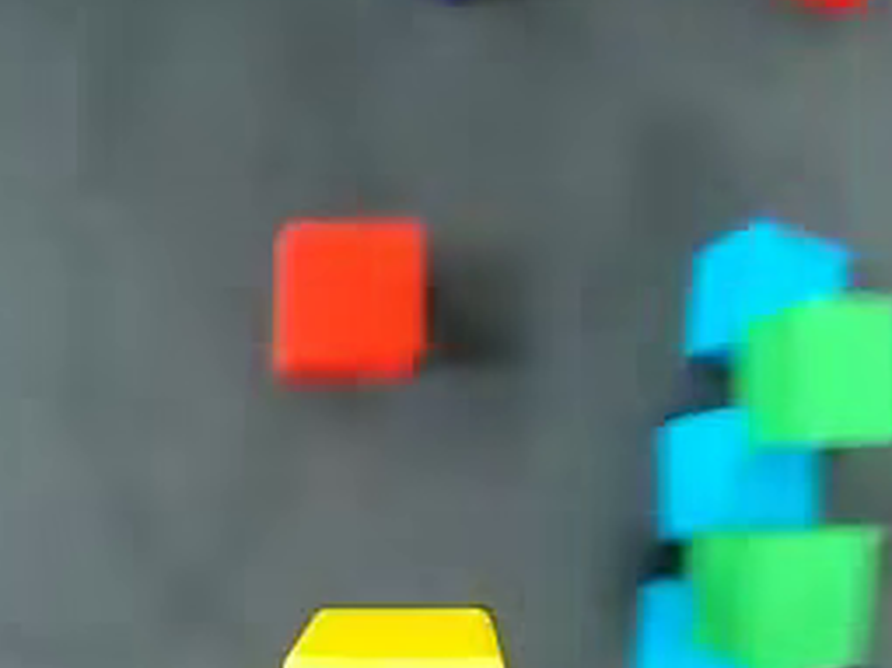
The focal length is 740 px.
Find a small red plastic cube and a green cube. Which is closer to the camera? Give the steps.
Small red plastic cube: at (348, 278), depth: about 15.9 cm
Green cube: at (830, 365), depth: about 13.6 cm
Compare the depths: 13.6 < 15.9
Answer: green cube
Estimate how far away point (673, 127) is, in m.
0.199
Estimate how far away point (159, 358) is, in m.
0.184
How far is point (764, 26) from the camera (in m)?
0.205
